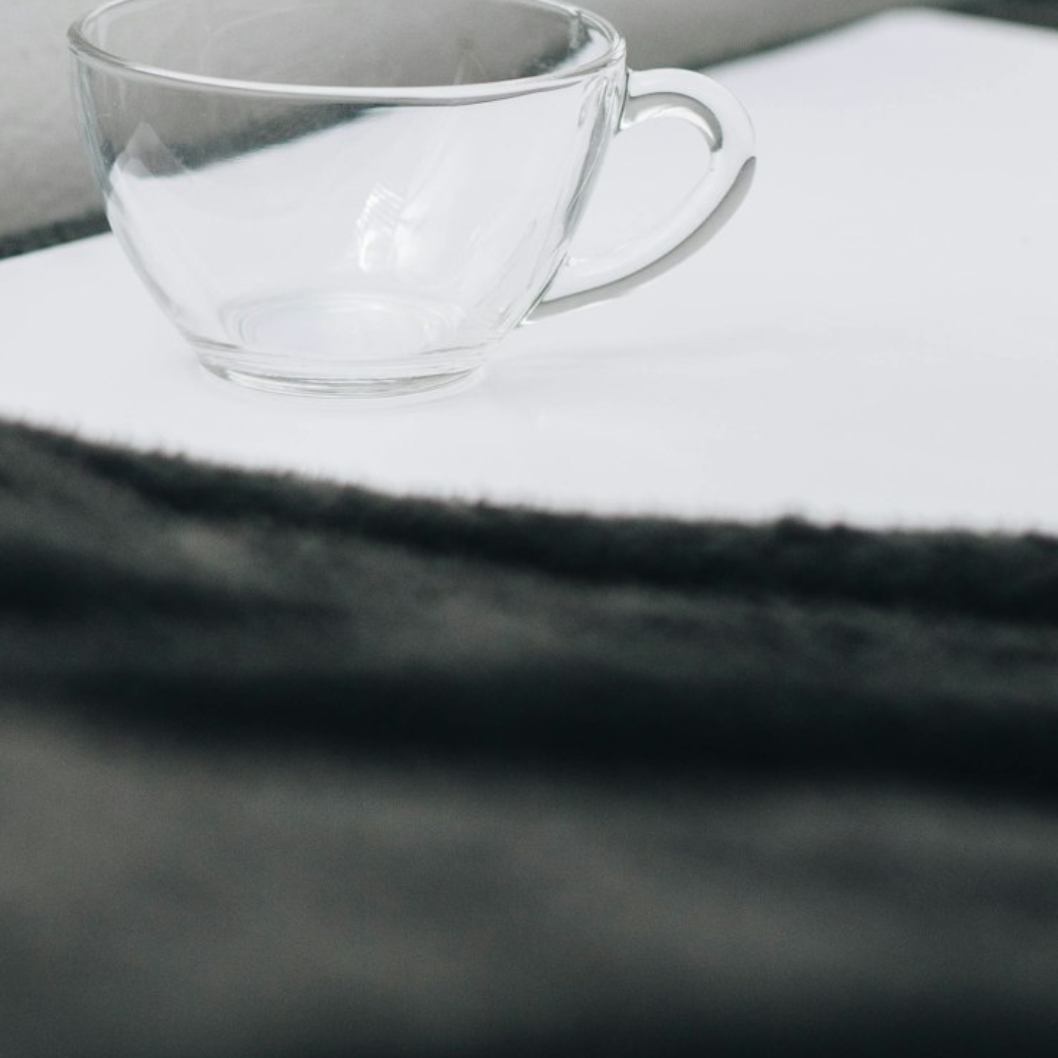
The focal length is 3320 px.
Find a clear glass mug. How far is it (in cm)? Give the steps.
Position in the image: (372, 164)
Edges: (94, 159), (747, 177)
Size in the image = sqrt((747 - 94)**2 + (177 - 159)**2) = 653 px
True size ~ 11.2 cm
Distance = focal length * true size / size in the image = 3320 * 11.2 / 653 = 56.9 cm
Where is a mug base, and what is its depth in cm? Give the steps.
Position in the image: (341, 344)
Edges: (193, 344), (480, 346)
Size in the image = sqrt((480 - 193)**2 + (346 - 344)**2) = 287 px
True size ~ 4.9 cm
Distance = focal length * true size / size in the image = 3320 * 4.9 / 287 = 56.7 cm
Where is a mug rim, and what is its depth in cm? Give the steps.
Position in the image: (357, 91)
Edges: (68, 30), (625, 48)
Size in the image = sqrt((625 - 68)**2 + (48 - 30)**2) = 557 px
True size ~ 9.5 cm
Distance = focal length * true size / size in the image = 3320 * 9.5 / 557 = 56.6 cm
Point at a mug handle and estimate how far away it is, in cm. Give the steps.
Position in the image: (687, 212)
Edges: (534, 320), (729, 89)
Size in the image = sqrt((729 - 534)**2 + (320 - 89)**2) = 302 px
True size ~ 5.4 cm
Distance = focal length * true size / size in the image = 3320 * 5.4 / 302 = 59.4 cm
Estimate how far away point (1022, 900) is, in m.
0.394
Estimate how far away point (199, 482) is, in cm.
48.1
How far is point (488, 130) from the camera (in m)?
0.554
